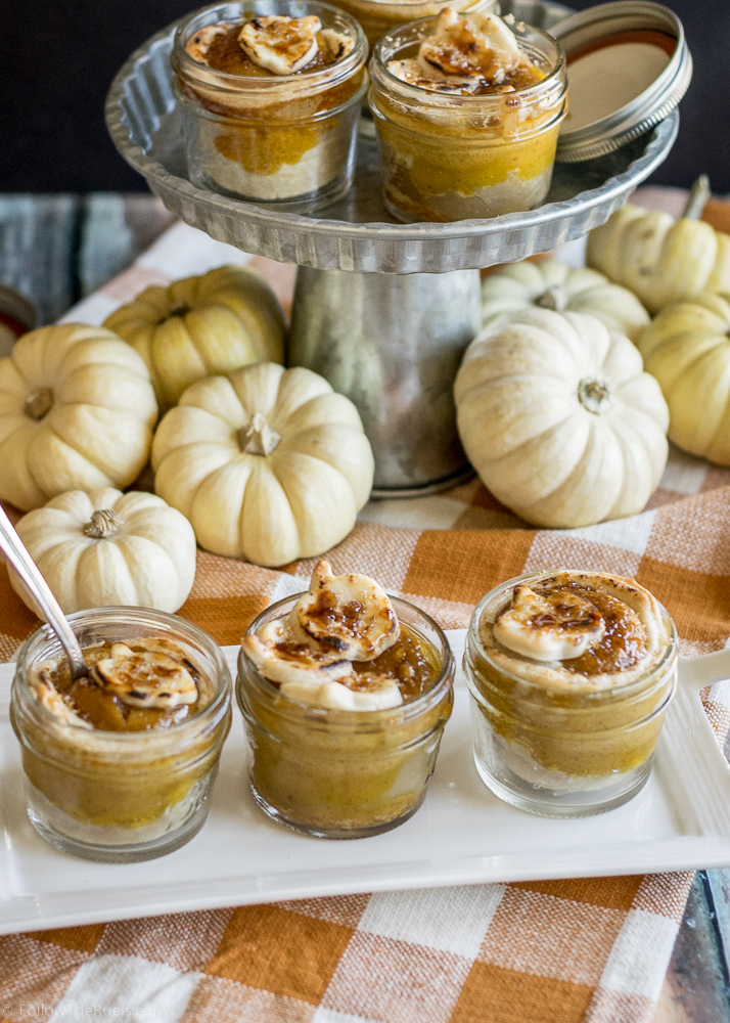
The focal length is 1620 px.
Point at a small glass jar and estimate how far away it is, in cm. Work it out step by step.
Position in the image: (121, 765)
Opposite edges: (104, 861), (139, 608)
Span in the image = sqrt((139 - 104)^2 + (861 - 608)^2) = 255 px
Real span ≈ 7.8 cm
Distance = focal length * real span / span in the image = 1620 * 7.8 / 255 = 49.6 cm
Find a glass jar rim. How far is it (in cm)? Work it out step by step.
Position in the image: (132, 616)
Opposite edges: (17, 663), (230, 677)
Span in the image = sqrt((230 - 17)^2 + (677 - 663)^2) = 213 px
Real span ≈ 6.8 cm
Distance = focal length * real span / span in the image = 1620 * 6.8 / 213 = 51.7 cm
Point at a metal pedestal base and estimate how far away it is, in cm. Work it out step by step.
Position in the image: (393, 364)
Opposite edges: (358, 274), (442, 489)
Span in the image = sqrt((442 - 358)^2 + (489 - 274)^2) = 231 px
Real span ≈ 10.3 cm
Distance = focal length * real span / span in the image = 1620 * 10.3 / 231 = 72.2 cm
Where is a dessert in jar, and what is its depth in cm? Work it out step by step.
Position in the image: (344, 706)
Opposite edges: (337, 837), (350, 575)
Span in the image = sqrt((350 - 337)^2 + (837 - 575)^2) = 262 px
Real span ≈ 8.2 cm
Distance = focal length * real span / span in the image = 1620 * 8.2 / 262 = 50.7 cm
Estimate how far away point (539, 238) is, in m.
0.618
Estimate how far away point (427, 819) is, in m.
0.522
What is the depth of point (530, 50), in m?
0.639
